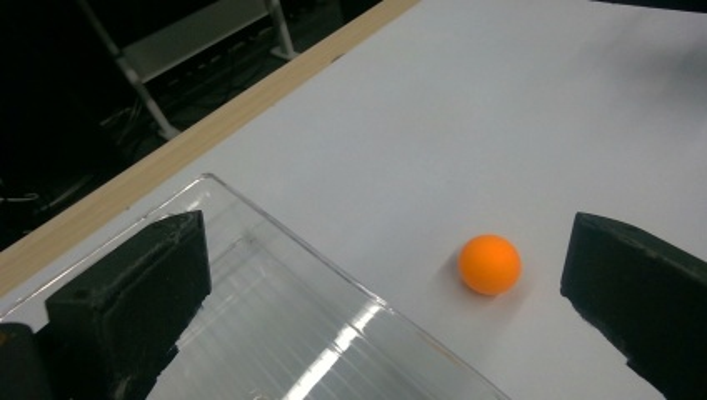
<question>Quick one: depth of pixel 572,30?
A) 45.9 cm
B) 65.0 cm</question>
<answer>A</answer>
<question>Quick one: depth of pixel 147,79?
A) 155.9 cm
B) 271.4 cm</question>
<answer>A</answer>
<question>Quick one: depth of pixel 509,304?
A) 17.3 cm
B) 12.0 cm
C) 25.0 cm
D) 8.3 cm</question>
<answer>C</answer>
